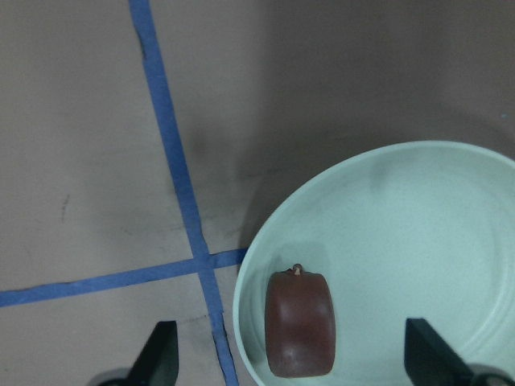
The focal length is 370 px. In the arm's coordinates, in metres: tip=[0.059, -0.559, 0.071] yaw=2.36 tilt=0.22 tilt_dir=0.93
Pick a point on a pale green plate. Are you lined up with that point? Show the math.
Pale green plate: pixel (405, 225)
Where the gripper would land: (277, 257)
Offset right in the image ≈ 0.077 m
Offset up in the image ≈ 0.016 m
Image right, in the arm's axes = (cos(yaw), sin(yaw)) = (cos(2.36), sin(2.36)) = (-0.710, 0.704)
Image up, in the arm's axes = (-sin(yaw), cos(yaw)) = (-0.704, -0.710)
Move = offset right × image right + offset up × image up = 0.077 × (-0.710, 0.704) + 0.016 × (-0.704, -0.710) = (-0.066, 0.043) m
Goal = tip + move = (0.059, -0.559) + (-0.066, 0.043) = (-0.007, -0.516) m
Length of the move = √((-0.066)² + 0.043²) = 0.079 m
Lined up (within 0.02 m)? 0.079 ≥ 0.02, so no
